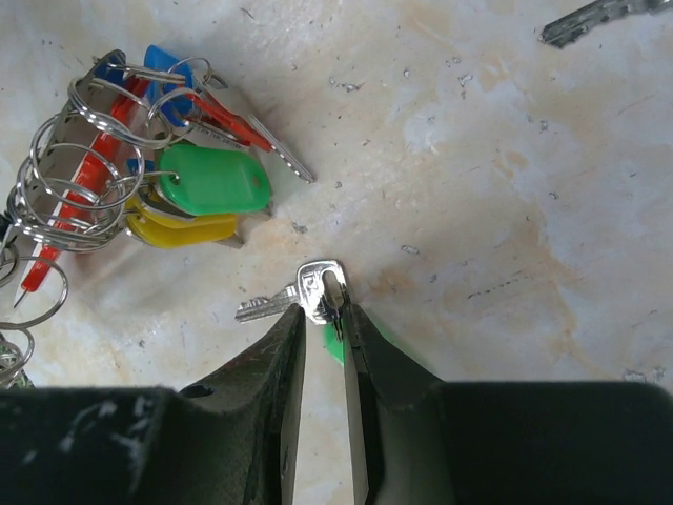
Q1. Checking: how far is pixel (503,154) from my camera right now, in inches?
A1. 5.2 inches

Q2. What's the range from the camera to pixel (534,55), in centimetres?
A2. 12.5 centimetres

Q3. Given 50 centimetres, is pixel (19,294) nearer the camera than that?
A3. yes

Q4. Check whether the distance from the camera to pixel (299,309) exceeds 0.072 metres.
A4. yes

